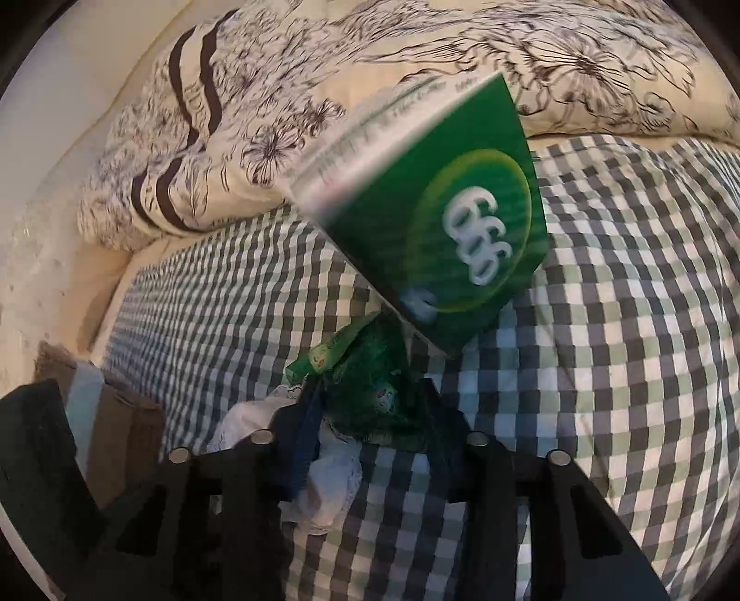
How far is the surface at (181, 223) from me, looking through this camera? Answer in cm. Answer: 30.7
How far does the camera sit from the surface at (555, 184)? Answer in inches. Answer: 5.5
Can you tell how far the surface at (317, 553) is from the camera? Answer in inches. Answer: 4.3
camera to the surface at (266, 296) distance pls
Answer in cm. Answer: 21.2
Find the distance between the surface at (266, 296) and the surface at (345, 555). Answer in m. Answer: 0.184
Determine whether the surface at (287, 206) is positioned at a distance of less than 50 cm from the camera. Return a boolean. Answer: True
